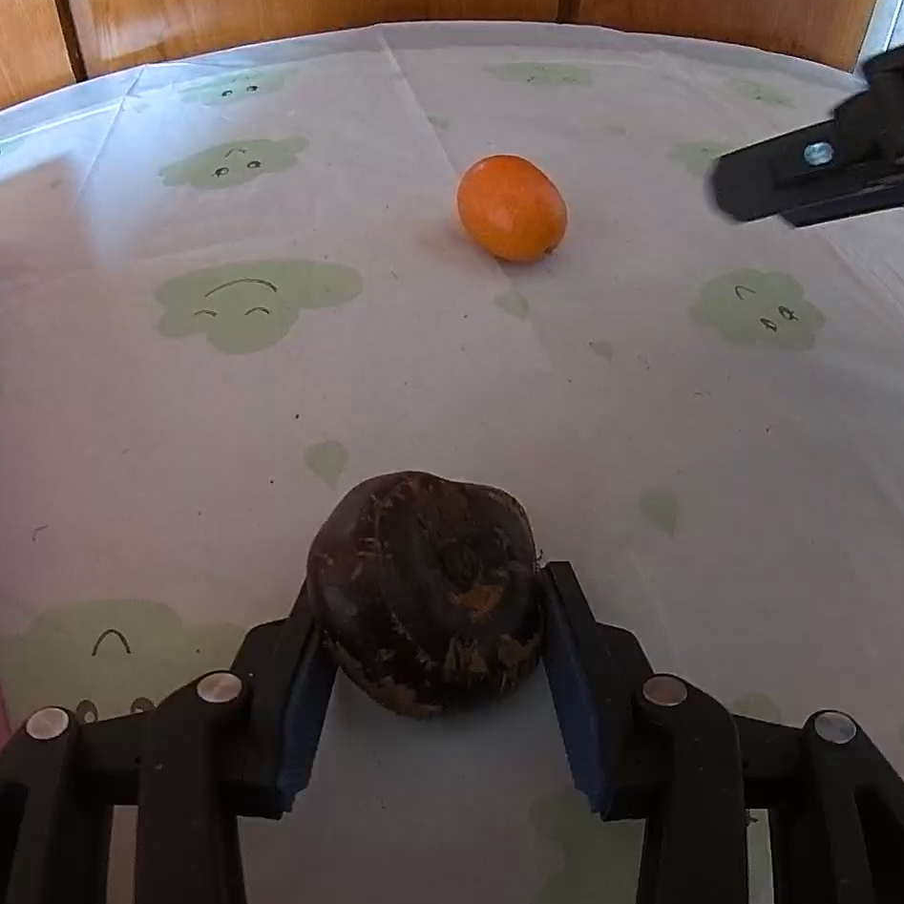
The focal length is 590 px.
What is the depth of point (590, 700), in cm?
7.3
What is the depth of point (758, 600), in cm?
12.3
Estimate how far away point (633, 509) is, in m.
0.139
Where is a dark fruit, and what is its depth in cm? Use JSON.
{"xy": [419, 569], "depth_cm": 9.5}
